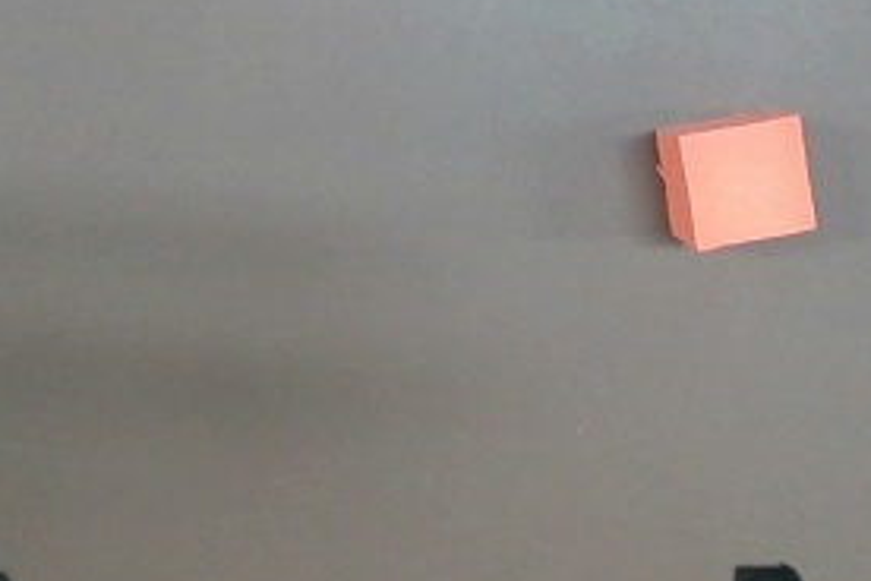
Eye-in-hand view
(1) I'm wondering whether the orange block at (736, 175) is less wide than 1.5 inches.
A: No
B: Yes
Solution: A: No
(2) The orange block at (736, 175) — depth?
A: 23.8 inches
B: 11.2 inches
Solution: A: 23.8 inches
